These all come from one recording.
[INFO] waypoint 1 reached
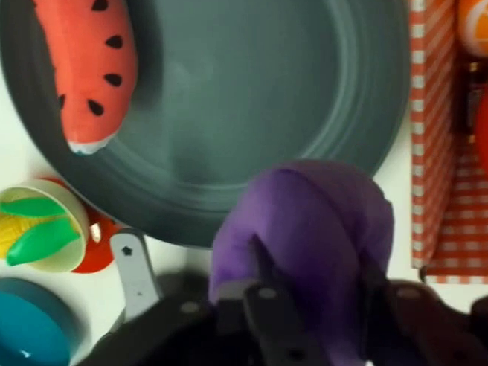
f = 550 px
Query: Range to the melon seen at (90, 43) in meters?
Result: About 0.307 m.
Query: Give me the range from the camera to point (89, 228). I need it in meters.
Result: It's roughly 0.411 m from the lens.
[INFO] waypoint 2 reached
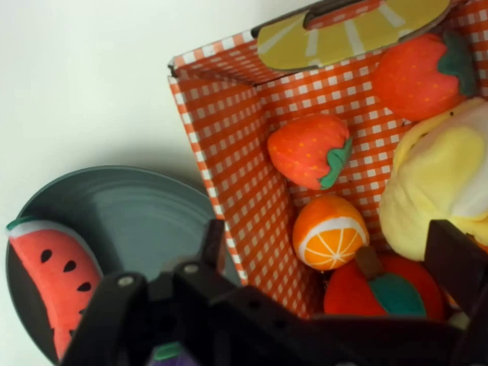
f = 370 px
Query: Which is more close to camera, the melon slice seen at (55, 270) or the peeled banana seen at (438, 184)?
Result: The peeled banana is in front.
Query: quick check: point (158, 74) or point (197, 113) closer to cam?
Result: Point (197, 113) is in front.
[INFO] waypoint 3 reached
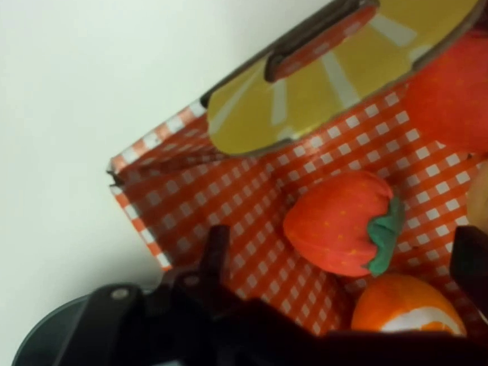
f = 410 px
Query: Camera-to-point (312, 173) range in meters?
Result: Around 0.224 m.
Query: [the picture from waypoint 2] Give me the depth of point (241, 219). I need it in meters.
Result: I'd estimate 0.223 m.
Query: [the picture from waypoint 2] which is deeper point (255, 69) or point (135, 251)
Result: I think point (135, 251).
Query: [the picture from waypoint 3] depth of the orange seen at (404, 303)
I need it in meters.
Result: 0.188 m, roughly.
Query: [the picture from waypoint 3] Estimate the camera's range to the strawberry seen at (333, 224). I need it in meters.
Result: 0.178 m, roughly.
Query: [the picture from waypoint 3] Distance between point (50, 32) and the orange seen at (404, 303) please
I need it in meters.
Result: Roughly 0.250 m.
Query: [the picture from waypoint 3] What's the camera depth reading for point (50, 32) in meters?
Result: Estimated at 0.254 m.
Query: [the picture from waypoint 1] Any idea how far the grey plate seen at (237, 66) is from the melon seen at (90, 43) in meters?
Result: Estimated: 0.094 m.
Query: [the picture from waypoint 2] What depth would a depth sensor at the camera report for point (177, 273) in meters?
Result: Roughly 0.114 m.
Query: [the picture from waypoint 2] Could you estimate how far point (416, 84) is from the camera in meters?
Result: Point (416, 84) sits about 0.209 m away.
